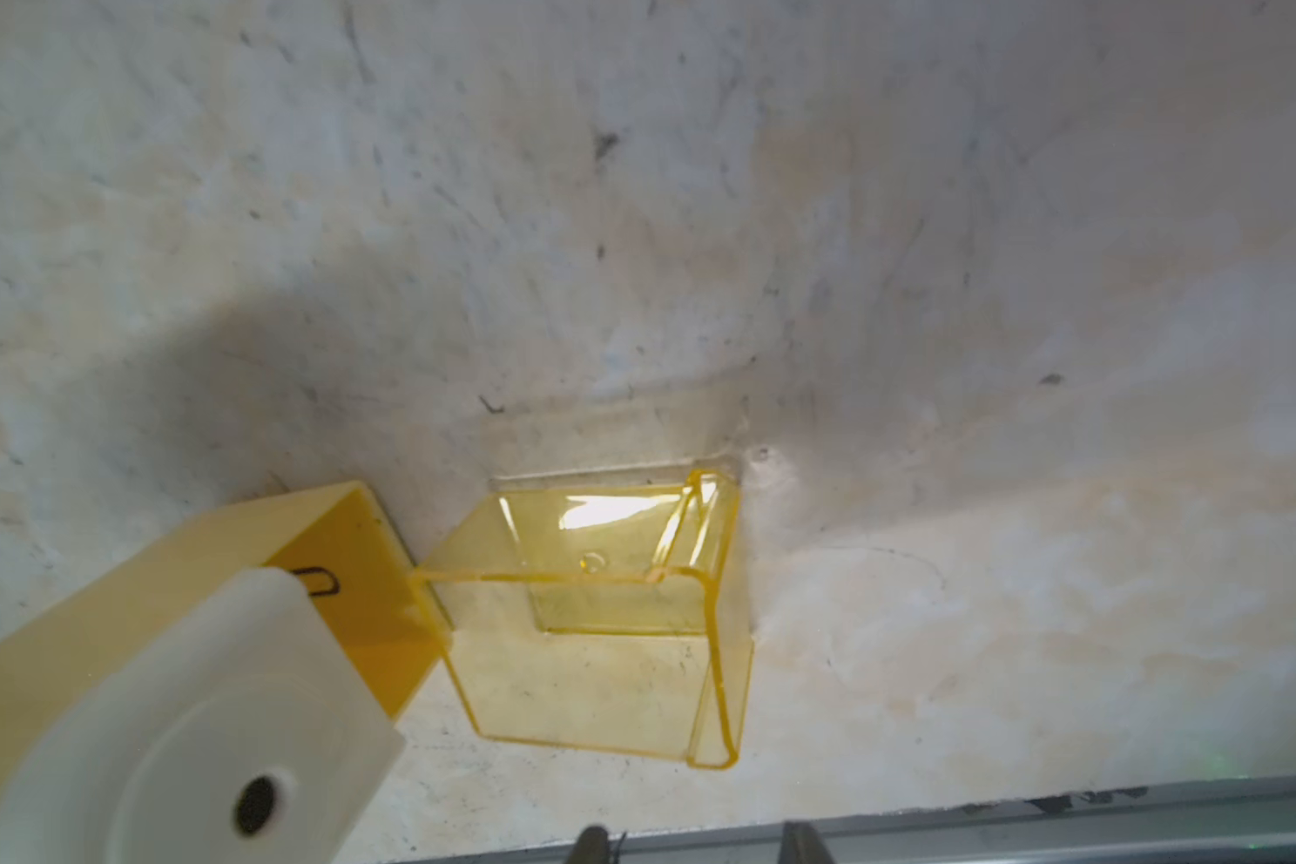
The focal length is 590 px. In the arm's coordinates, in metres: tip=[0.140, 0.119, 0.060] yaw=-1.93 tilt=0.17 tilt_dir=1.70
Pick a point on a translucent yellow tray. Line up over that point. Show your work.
Translucent yellow tray: at (586, 647)
Spot straight below the gripper: (733, 643)
Error right in the picture: about -0.038 m
Error up in the picture: about -0.015 m
Picture right, in the arm's axes = (cos(yaw), sin(yaw)) = (cos(-1.93), sin(-1.93)) = (-0.352, -0.936)
Picture up, in the arm's axes = (-sin(yaw), cos(yaw)) = (0.936, -0.352)
Move = error right * picture right + error up * picture up = -0.038 * (-0.352, -0.936) + (-0.015) * (0.936, -0.352) = (-0.001, 0.041) m
Goal = tip + move = (0.140, 0.119) + (-0.001, 0.041) = (0.139, 0.160) m
Distance to move = sqrt((-0.001)^2 + 0.041^2) = 0.041 m
Lined up already (within 0.02 m)? 0.041 >= 0.02, so no
